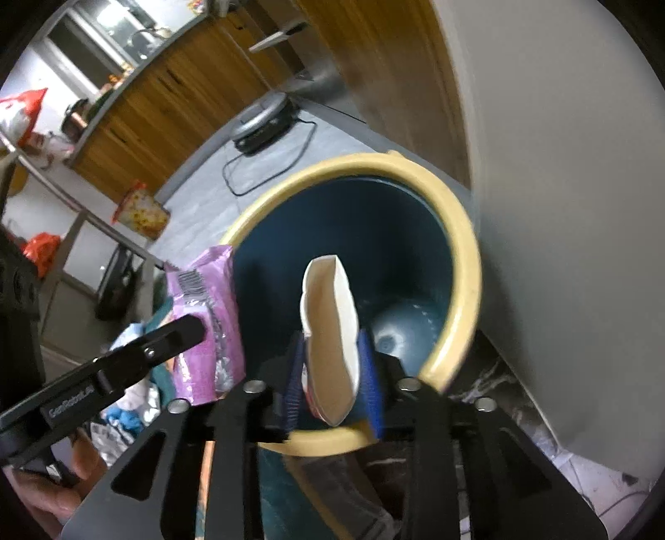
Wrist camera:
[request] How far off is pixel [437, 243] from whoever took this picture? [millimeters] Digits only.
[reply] 188
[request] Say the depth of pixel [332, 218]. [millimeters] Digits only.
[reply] 277
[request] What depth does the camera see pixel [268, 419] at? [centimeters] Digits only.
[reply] 6.8
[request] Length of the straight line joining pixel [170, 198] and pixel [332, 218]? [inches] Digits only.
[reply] 62.0
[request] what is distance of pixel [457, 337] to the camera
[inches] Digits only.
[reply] 4.5
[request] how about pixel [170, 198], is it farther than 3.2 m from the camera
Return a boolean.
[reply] false
